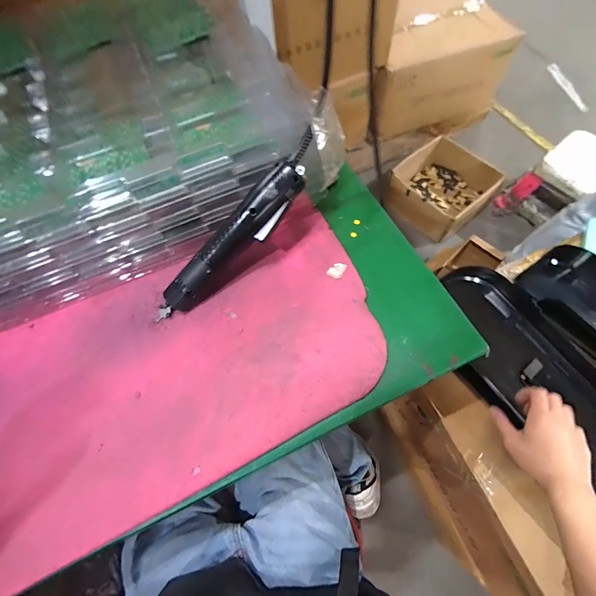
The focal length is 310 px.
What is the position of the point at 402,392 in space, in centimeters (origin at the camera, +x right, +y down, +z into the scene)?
(10.6, 9.6, 31.4)

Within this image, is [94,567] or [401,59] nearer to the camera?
[94,567]

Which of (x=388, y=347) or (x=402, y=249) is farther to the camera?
(x=402, y=249)

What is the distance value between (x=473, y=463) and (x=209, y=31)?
2.433ft

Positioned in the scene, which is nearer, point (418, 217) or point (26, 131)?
point (26, 131)

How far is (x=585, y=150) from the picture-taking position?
3.438 feet

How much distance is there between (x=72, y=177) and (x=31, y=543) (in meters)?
0.344

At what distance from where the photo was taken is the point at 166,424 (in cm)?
30.6

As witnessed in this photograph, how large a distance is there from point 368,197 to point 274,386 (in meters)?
0.276

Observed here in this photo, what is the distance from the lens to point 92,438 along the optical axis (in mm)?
303

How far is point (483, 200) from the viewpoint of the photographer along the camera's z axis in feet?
3.897

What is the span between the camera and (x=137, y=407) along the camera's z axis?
1.025 feet

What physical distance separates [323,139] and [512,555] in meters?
0.618

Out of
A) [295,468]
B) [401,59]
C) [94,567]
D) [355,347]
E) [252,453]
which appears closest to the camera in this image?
[252,453]

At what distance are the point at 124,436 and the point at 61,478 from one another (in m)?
0.065

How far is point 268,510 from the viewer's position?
43.3 centimetres

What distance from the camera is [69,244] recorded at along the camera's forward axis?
31.3 centimetres

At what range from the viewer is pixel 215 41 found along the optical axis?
411 mm

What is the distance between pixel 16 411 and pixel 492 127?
1853 millimetres

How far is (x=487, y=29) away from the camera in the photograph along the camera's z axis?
1108 mm

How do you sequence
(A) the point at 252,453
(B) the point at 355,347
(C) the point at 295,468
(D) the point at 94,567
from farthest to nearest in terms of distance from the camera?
(D) the point at 94,567 > (C) the point at 295,468 > (B) the point at 355,347 > (A) the point at 252,453

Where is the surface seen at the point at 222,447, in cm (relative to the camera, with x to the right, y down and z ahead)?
(-7.2, 14.3, 29.5)

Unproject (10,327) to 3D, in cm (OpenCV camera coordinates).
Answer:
(-33.2, 3.5, 35.8)
